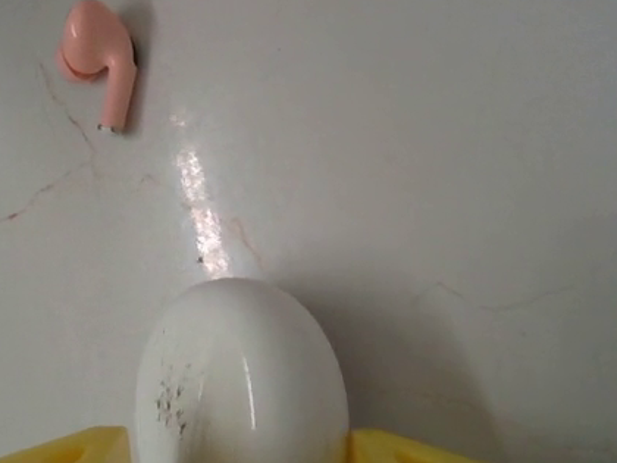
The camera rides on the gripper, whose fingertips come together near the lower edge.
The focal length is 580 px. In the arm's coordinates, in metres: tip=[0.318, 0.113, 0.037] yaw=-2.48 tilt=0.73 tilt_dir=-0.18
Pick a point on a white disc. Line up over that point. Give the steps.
White disc: pixel (241, 416)
Going straight down, the gripper lands at: (239, 454)
Offset right in the image ≈ 0.003 m
Offset up in the image ≈ 0.008 m
Image right, in the arm's axes = (cos(yaw), sin(yaw)) = (cos(-2.48), sin(-2.48)) = (-0.789, -0.614)
Image up, in the arm's axes = (-sin(yaw), cos(yaw)) = (0.614, -0.789)
Move = offset right × image right + offset up × image up = 0.003 × (-0.789, -0.614) + 0.008 × (0.614, -0.789) = (0.003, -0.008) m
Target = tip + move = (0.318, 0.113) + (0.003, -0.008) = (0.321, 0.105) m
Distance to move = √(0.003² + (-0.008)²) = 0.009 m
Lined up before moving (within 0.02 m)? 0.009 < 0.02, so yes
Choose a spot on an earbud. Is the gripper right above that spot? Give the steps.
Earbud: pixel (97, 47)
Going straight down, the gripper lands at: (239, 454)
Offset right in the image ≈ -0.049 m
Offset up in the image ≈ 0.084 m
Image right, in the arm's axes = (cos(yaw), sin(yaw)) = (cos(-2.48), sin(-2.48)) = (-0.789, -0.614)
Image up, in the arm's axes = (-sin(yaw), cos(yaw)) = (0.614, -0.789)
Move = offset right × image right + offset up × image up = -0.049 × (-0.789, -0.614) + 0.084 × (0.614, -0.789) = (0.090, -0.036) m
Target = tip + move = (0.318, 0.113) + (0.090, -0.036) = (0.408, 0.077) m
Distance to move = √(0.090² + (-0.036)²) = 0.097 m
Lined up (within 0.02 m)? 0.097 ≥ 0.02, so no
